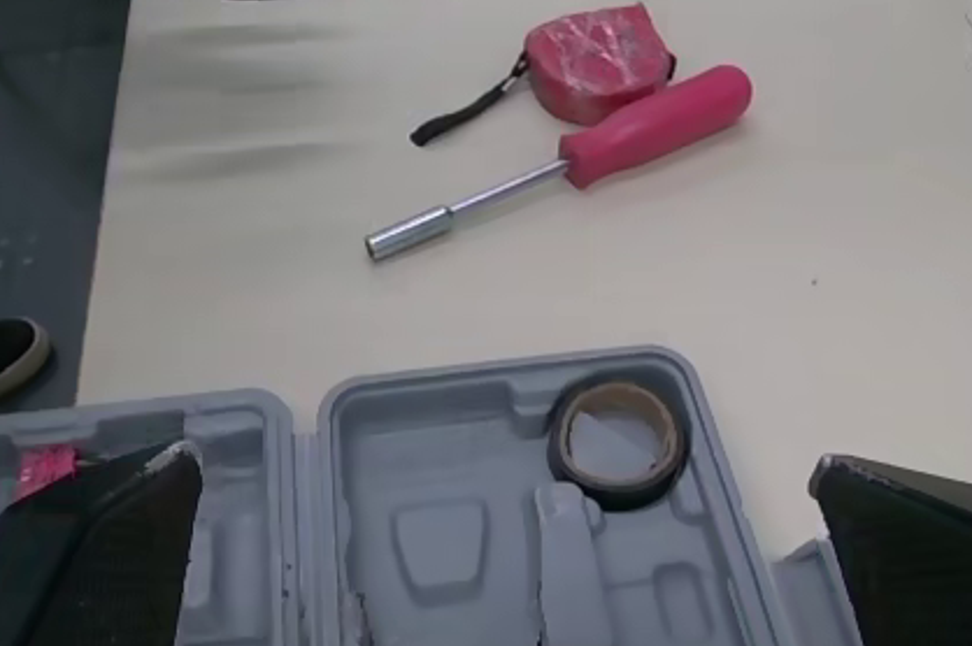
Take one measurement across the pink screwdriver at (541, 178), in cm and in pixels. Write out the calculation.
Actual span ≈ 16.6 cm
Edge pixels: (370, 256), (749, 84)
Span in the image = sqrt((749 - 370)^2 + (256 - 84)^2) = 416 px
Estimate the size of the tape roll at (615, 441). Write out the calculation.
Actual span ≈ 4.1 cm
Edge pixels: (559, 406), (673, 478)
Span in the image = sqrt((673 - 559)^2 + (478 - 406)^2) = 135 px
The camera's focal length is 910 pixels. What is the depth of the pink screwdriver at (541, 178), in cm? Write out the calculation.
Distance = focal length * actual span / span in the image = 910 * 16.6 / 416 = 36.3 cm
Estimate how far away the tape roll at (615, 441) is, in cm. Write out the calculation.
Distance = focal length * actual span / span in the image = 910 * 4.1 / 135 = 27.6 cm
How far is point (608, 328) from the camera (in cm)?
32.1
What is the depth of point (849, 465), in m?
0.094
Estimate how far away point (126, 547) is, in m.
0.079
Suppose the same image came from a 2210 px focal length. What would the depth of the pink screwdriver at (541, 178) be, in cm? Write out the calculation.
Distance = focal length * actual span / span in the image = 2210 * 16.6 / 416 = 88.2 cm
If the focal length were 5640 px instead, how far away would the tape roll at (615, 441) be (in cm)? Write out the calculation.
Distance = focal length * actual span / span in the image = 5640 * 4.1 / 135 = 171.3 cm
